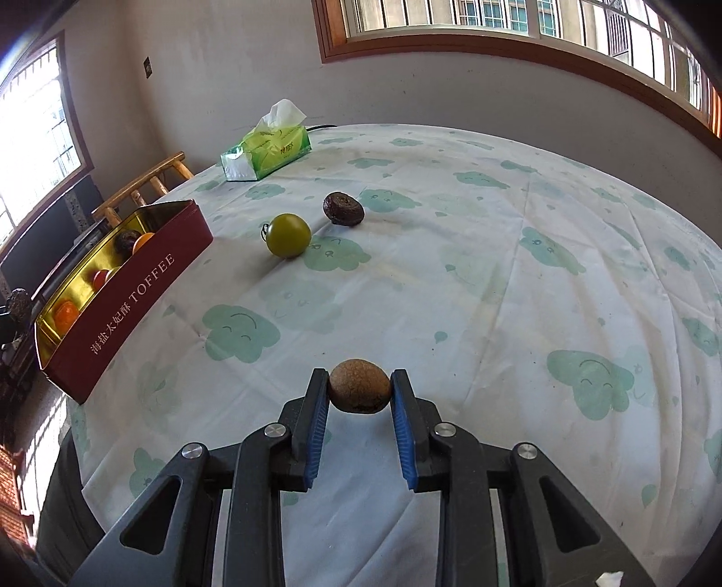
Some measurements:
Say the depth of the small brown fruit at pixel (359, 392). A rough figure will do. Answer in a sentence.
The picture puts the small brown fruit at pixel (359, 392) at a depth of 11 cm.
Of the spot at pixel (496, 196) and the green tomato at pixel (289, 235), which one is farther from the camera? Answer in a sentence.
Looking at the green tomato at pixel (289, 235) and the spot at pixel (496, 196), the one further back is the spot at pixel (496, 196).
Give me the range from the camera to the spot at pixel (477, 268). A rough figure will do. Answer in a sentence.
The estimated depth of the spot at pixel (477, 268) from the camera is 19 cm.
